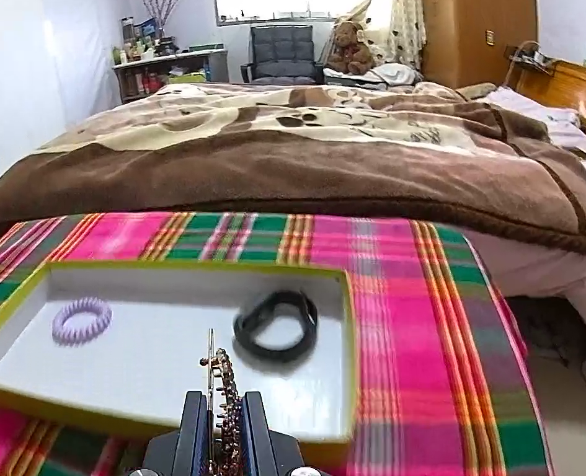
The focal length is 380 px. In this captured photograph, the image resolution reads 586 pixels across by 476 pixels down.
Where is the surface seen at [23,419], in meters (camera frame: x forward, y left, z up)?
(0.191, 0.183, -0.120)

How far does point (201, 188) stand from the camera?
2.442 feet

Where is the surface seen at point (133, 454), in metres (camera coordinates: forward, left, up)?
(0.182, 0.091, -0.125)

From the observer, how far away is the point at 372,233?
1.350 feet

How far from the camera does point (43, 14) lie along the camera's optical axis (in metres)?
1.569

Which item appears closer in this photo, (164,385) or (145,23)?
(164,385)

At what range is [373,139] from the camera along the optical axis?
0.964m

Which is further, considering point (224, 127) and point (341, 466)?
point (224, 127)

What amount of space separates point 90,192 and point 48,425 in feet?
2.109

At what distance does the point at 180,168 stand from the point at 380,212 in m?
0.418

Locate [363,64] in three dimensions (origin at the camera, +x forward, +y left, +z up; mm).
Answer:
(2492, -535, 1234)

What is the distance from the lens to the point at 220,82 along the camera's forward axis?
2626 mm

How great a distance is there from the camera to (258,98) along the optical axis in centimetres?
135.7

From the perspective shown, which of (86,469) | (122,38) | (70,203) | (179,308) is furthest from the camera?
(122,38)

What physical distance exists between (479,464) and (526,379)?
9.1cm

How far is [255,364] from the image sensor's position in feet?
0.814

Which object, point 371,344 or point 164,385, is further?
point 371,344

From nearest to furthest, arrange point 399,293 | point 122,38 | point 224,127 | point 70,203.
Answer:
point 399,293 → point 70,203 → point 224,127 → point 122,38

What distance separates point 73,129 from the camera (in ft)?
3.325

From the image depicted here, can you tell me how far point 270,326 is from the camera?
0.920 ft

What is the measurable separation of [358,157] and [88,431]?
759mm

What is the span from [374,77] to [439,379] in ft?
8.273

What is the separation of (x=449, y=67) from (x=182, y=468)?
97.03 inches
